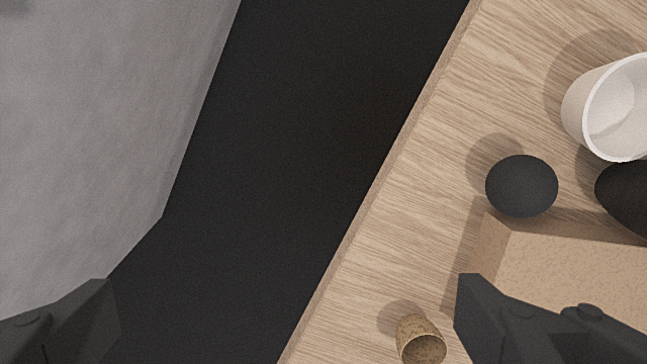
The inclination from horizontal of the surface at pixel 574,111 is 74°.
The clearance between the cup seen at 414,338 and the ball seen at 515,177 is 4.9 inches.
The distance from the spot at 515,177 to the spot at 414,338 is 7.7 inches.
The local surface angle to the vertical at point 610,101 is 90°.
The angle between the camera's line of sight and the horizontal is 71°.
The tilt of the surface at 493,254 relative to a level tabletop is 90°.
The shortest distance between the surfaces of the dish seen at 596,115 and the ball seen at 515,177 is 1.2 inches.
